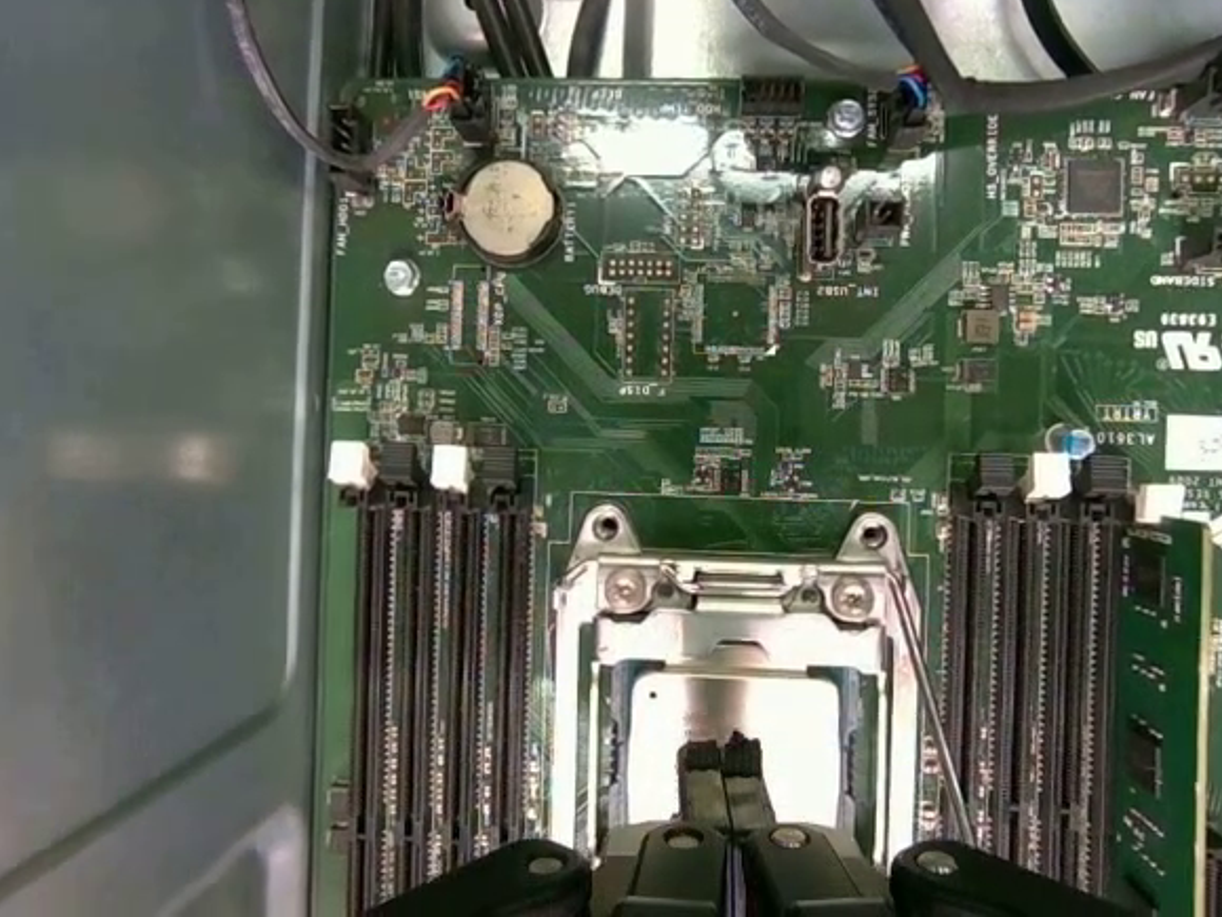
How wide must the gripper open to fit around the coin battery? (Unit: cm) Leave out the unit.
2.3
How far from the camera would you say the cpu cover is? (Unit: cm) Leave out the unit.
17.0
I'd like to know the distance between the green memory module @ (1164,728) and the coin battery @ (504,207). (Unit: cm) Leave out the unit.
16.1
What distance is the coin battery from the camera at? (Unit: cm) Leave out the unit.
17.4
